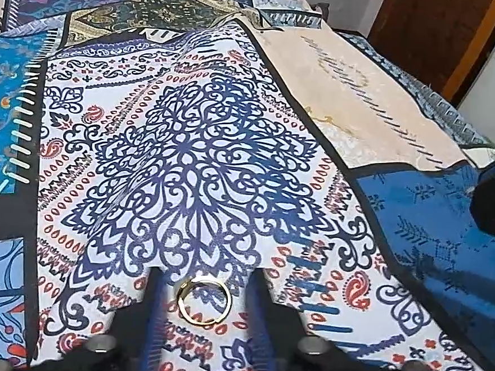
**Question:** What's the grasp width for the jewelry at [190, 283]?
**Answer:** 2 cm

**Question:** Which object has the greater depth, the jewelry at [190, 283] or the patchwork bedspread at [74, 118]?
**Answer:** The patchwork bedspread

